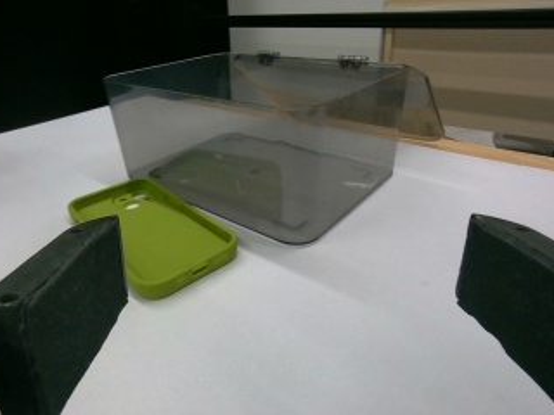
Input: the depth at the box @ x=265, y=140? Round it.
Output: 24 centimetres.
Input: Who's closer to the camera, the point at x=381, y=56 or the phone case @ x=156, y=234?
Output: The phone case @ x=156, y=234.
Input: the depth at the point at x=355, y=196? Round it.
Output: 30 centimetres.
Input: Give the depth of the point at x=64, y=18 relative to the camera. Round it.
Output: 108 centimetres.
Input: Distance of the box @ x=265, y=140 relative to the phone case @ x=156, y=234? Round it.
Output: 11 centimetres.
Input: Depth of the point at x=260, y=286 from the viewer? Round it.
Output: 23 centimetres.
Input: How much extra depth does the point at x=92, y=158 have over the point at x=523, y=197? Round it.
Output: 11 centimetres.
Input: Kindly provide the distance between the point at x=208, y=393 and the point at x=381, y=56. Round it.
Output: 147 centimetres.
